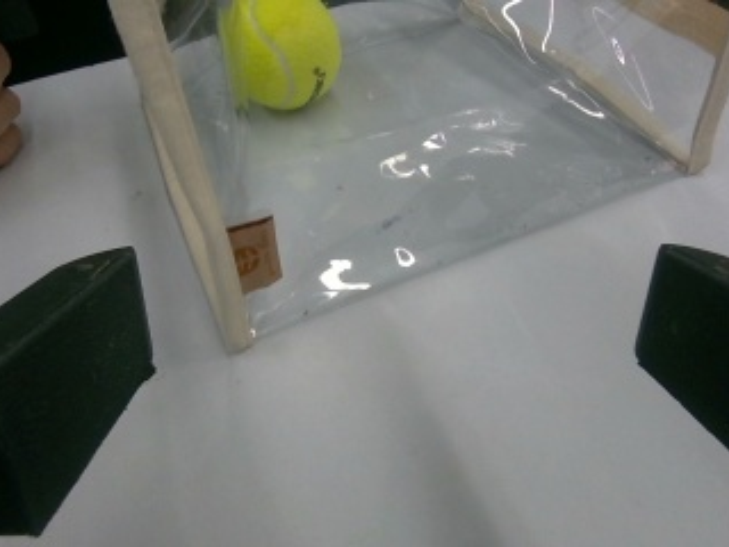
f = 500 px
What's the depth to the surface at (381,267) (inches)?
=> 8.9
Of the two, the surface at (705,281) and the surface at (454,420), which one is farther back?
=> surface at (454,420)
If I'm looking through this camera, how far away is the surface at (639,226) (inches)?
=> 9.3
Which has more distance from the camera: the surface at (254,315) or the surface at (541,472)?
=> surface at (254,315)
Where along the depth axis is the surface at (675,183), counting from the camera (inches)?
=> 10.0
